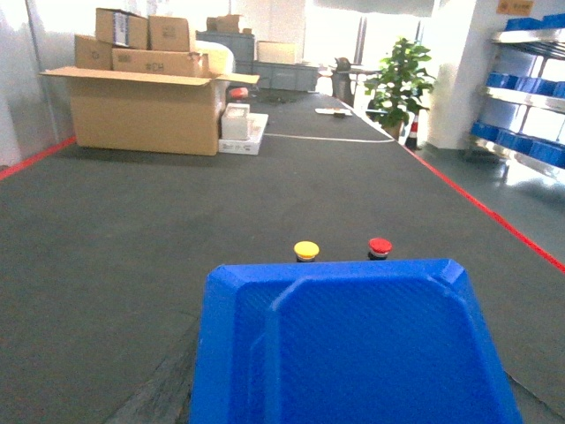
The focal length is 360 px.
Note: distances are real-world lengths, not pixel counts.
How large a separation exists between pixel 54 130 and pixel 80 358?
40.81 inches

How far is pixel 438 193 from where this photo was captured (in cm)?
105.5

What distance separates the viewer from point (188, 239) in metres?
0.709

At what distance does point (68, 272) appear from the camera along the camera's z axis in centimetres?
58.8

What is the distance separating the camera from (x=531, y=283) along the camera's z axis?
666 millimetres

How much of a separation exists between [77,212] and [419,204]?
84.5cm

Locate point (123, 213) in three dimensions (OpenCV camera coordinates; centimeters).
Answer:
(-37.3, -1.7, 79.5)

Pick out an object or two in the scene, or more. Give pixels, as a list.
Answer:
- potted plant (401, 83)
- open cardboard box (145, 110)

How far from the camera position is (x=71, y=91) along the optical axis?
1.093m

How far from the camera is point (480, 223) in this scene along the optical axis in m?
0.896

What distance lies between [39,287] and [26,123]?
755 millimetres

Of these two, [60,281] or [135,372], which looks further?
[60,281]

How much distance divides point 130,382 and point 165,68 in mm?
975

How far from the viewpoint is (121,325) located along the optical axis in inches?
19.40

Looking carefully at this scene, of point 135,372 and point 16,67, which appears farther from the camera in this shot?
point 16,67

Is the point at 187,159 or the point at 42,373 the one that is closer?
the point at 42,373

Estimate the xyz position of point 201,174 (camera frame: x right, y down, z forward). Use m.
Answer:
(-0.260, -0.136, 1.049)

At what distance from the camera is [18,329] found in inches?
18.63
